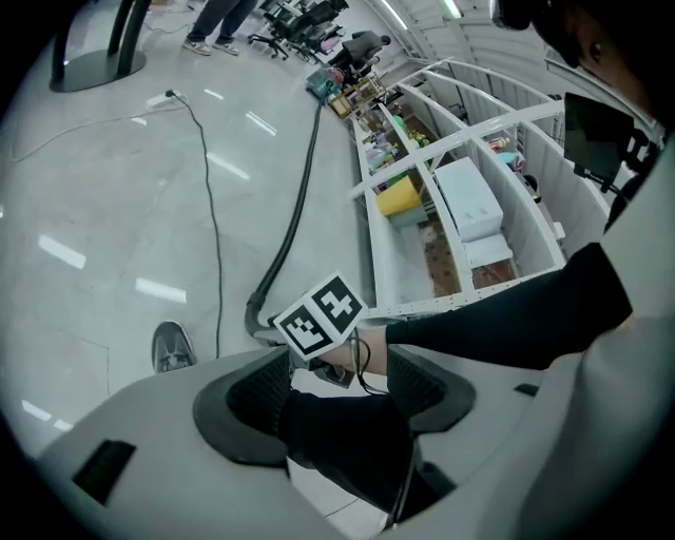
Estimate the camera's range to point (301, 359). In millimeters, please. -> approximately 185 millimeters
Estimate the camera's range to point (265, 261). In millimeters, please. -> approximately 570 millimeters
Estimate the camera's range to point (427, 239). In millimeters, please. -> approximately 1456 millimeters
